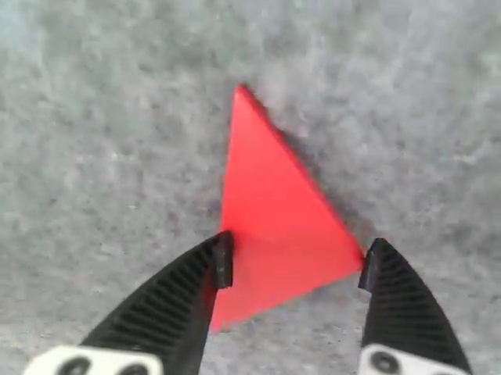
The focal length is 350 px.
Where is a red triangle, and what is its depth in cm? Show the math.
Position in the image: (294, 246)
Endpoints: (222, 207), (339, 217)
Apparent size = √((339 − 222)² + (217 − 207)²) = 117 px
Physical size ≈ 3.8 cm
Distance from the camera = focal length × physical size ÷ apparent size = 350 × 3.8 ÷ 117 = 11.4 cm
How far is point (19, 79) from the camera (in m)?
0.112
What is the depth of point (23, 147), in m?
0.122
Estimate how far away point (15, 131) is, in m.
0.120
